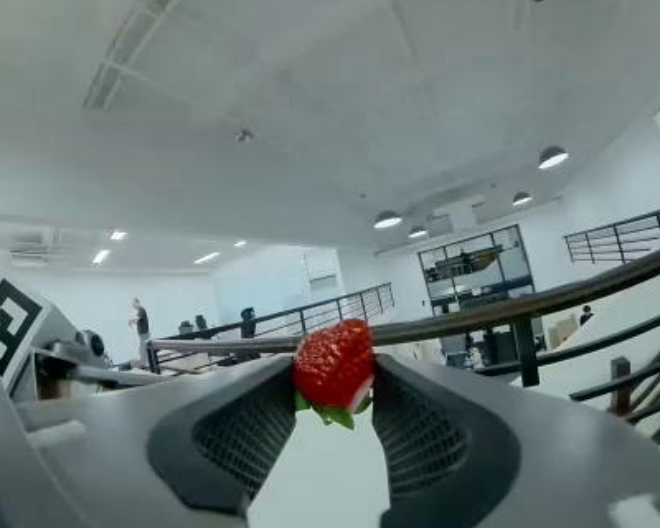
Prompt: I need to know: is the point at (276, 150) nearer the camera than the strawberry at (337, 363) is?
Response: Nope

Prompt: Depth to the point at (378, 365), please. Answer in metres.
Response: 0.10

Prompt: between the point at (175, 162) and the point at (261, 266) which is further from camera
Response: point at (261, 266)

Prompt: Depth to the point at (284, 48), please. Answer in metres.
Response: 2.02

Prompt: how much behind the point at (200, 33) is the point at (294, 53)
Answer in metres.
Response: 0.46

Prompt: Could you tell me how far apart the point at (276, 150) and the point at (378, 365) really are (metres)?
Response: 4.18

